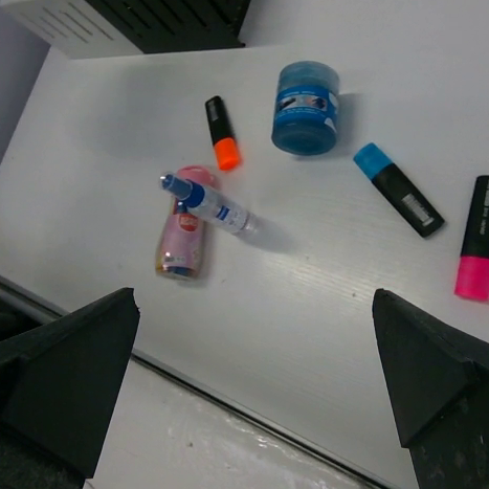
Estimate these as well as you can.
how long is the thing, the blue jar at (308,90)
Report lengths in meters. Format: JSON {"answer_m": 0.091}
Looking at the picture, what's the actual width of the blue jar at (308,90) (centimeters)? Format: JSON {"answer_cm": 6.0}
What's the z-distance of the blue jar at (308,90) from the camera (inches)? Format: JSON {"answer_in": 15.3}
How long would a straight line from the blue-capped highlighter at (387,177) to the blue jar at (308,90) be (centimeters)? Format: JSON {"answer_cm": 11.1}
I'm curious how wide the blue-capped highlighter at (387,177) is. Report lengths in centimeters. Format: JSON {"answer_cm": 2.6}
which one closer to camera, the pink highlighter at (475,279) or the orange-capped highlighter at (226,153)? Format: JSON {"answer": "pink highlighter"}
